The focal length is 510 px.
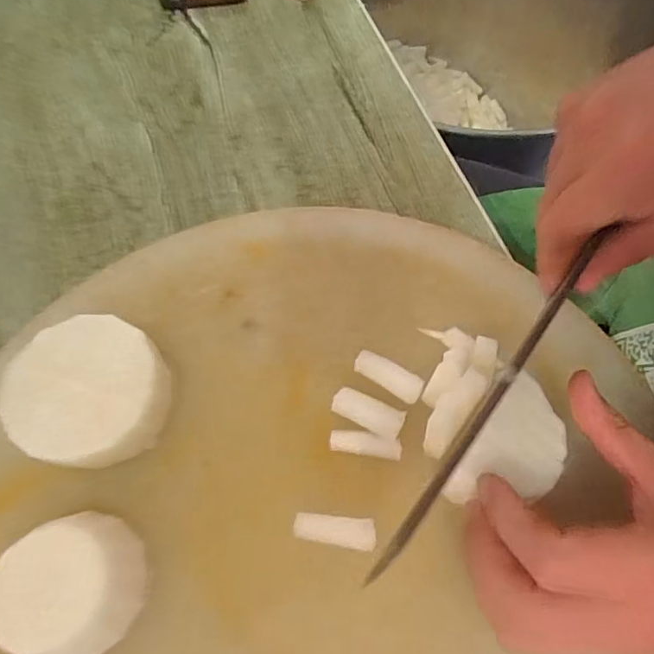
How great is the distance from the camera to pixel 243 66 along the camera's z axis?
42.9 cm

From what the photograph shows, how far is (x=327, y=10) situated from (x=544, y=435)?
1.367 ft

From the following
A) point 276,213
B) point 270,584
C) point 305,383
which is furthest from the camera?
point 276,213

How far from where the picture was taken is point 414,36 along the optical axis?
0.870 m

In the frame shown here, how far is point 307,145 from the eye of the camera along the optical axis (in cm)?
39.5

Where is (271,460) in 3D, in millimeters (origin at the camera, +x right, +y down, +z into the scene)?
(-28, 70, 281)

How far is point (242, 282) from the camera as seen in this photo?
12.61 inches

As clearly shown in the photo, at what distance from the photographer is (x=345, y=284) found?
12.54 inches

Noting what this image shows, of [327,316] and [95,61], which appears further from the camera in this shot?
[95,61]

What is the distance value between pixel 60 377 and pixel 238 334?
9.3 cm

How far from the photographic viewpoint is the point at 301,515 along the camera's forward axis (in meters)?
0.259

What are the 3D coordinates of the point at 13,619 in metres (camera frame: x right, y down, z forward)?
(-0.121, 0.113, 0.218)

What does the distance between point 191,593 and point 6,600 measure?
0.244 ft

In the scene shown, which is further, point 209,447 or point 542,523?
point 209,447

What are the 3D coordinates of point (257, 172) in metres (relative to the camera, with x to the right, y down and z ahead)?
(-0.050, -0.116, 0.382)

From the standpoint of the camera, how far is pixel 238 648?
24.7cm

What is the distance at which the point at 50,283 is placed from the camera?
0.350 metres

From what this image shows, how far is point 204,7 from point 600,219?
42.9cm

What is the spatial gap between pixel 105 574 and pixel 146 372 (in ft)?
0.288

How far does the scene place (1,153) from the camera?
1.296 ft

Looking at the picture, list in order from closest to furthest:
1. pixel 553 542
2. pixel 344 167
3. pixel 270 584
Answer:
1. pixel 553 542
2. pixel 270 584
3. pixel 344 167

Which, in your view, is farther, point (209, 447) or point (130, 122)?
point (130, 122)

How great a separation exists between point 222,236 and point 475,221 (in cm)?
18.1
